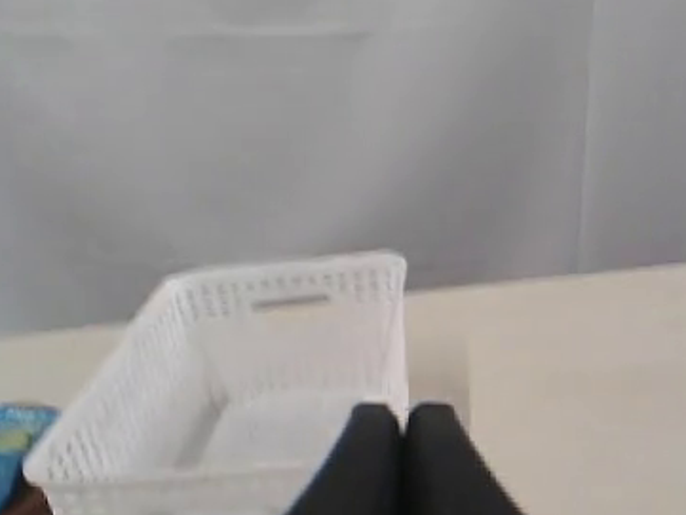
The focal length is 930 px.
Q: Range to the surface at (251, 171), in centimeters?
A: 85.3 centimeters
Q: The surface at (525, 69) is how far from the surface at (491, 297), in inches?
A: 8.9 inches
